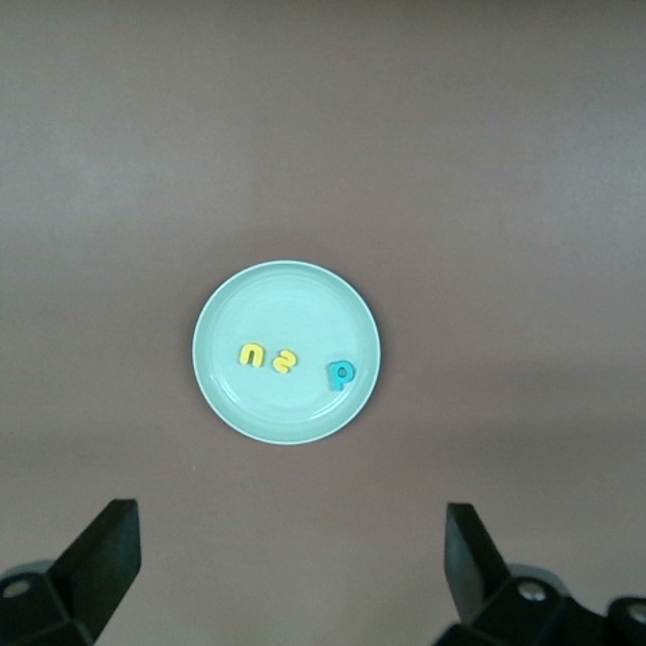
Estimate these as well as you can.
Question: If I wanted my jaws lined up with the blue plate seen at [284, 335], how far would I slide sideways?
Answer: 0.037 meters left, more or less.

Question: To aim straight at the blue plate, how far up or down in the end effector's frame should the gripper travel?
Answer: 0.001 meters up in the wrist view.

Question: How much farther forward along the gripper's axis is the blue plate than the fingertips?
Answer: 0.409 meters in the pointing direction.

